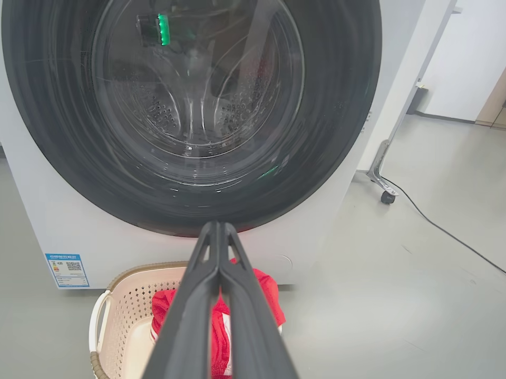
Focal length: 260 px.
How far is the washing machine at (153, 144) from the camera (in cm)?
35.3
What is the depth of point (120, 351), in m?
0.43
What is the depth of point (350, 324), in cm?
56.2
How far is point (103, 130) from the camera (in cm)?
34.8
